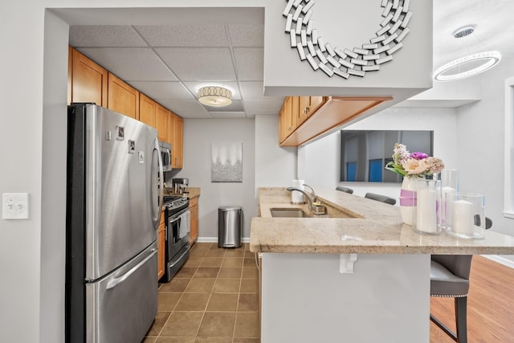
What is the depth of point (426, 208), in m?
1.021
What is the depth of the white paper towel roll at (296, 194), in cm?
294.8
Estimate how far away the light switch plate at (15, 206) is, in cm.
110.1
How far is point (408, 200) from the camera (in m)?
1.181
